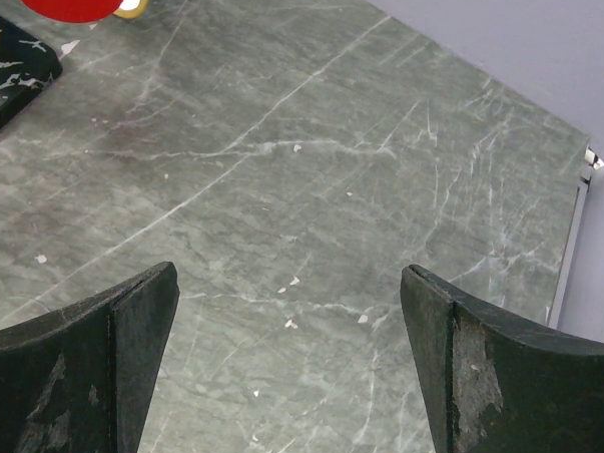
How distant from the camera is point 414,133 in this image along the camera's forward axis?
0.47m

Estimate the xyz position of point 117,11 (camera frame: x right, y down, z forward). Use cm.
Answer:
(-19.3, -22.5, 40.7)

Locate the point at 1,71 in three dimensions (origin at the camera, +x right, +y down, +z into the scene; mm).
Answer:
(-283, -146, 367)

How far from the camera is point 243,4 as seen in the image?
1.569ft

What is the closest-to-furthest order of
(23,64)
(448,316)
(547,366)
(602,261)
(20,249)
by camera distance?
(547,366), (448,316), (20,249), (23,64), (602,261)

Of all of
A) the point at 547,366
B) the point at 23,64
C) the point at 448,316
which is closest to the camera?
the point at 547,366

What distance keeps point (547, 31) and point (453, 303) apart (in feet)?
1.62

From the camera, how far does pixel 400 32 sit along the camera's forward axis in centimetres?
52.1

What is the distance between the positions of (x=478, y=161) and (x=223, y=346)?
0.37 metres

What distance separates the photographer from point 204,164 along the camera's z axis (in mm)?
404

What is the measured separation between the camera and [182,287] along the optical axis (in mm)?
363

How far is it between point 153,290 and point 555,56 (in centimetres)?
54.7

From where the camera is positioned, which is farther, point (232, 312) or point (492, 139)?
point (492, 139)

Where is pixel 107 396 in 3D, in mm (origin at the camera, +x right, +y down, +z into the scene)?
(-46, 41, 94)

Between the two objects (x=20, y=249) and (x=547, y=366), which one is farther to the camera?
(x=20, y=249)

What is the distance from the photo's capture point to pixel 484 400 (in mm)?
84

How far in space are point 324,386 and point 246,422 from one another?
0.07m

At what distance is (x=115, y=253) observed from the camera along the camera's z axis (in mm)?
359

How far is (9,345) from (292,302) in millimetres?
318

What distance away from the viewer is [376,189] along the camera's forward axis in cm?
43.9

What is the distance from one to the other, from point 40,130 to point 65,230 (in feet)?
0.35

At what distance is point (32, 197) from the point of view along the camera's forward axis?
35.7cm
